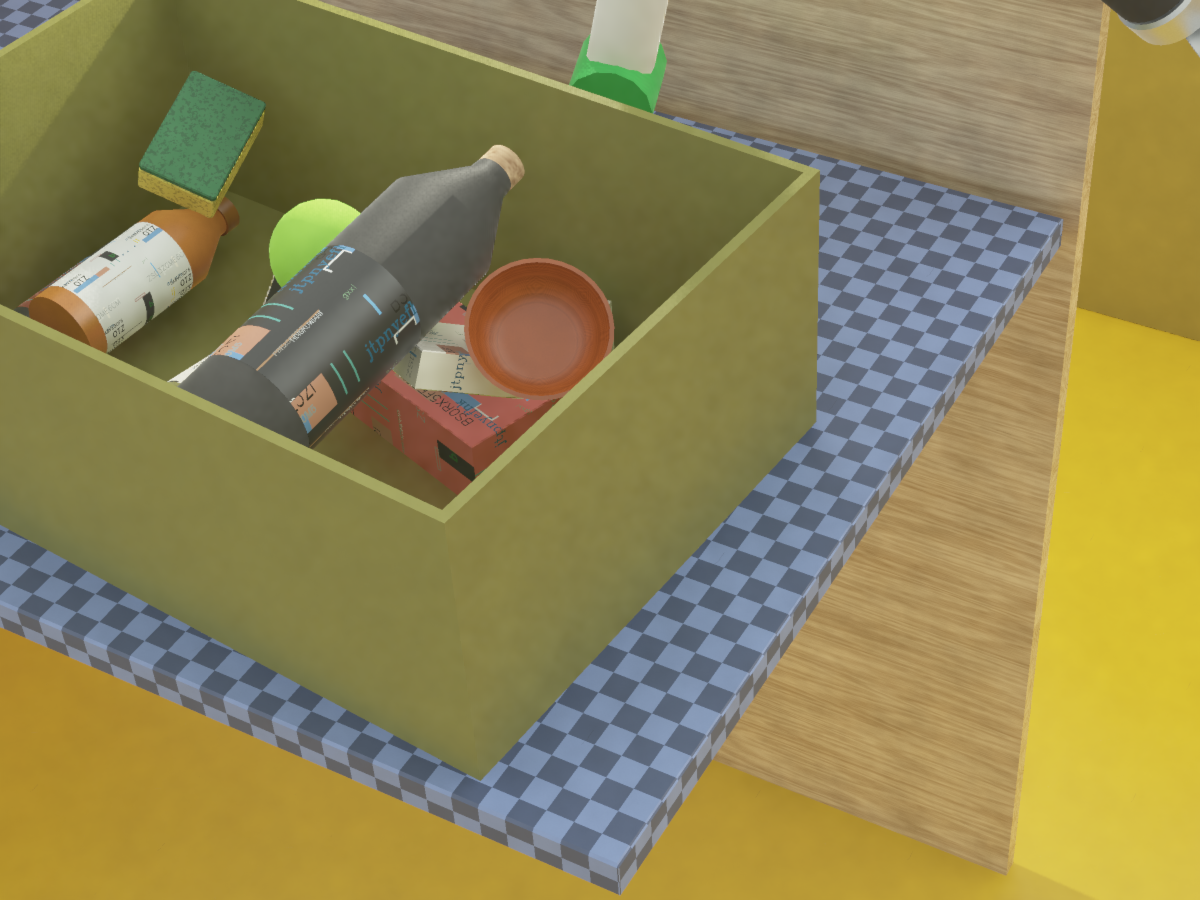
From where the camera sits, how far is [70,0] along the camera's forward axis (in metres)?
2.11

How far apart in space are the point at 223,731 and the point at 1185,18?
1.50 m

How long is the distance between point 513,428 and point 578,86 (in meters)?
0.27

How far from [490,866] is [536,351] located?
3.454 feet

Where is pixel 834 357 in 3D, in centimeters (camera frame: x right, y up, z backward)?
(17.6, 7.0, -163.9)

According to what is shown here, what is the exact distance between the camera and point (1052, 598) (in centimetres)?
263.2

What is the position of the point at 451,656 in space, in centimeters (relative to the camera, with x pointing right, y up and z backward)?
(-8.7, -12.2, -128.2)

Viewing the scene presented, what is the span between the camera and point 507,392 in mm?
1428

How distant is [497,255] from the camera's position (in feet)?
5.51

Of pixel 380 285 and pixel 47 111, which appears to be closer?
pixel 380 285

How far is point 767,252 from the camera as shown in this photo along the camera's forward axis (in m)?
1.42

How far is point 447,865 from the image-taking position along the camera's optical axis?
238.0 cm

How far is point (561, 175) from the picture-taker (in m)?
1.58

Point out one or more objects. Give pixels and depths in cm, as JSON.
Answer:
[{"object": "bottle", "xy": [361, 302], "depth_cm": 138.9}]

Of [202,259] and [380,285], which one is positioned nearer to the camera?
[380,285]

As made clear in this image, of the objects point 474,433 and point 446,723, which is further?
point 474,433

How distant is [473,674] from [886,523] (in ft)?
2.87

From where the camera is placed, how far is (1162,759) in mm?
2437
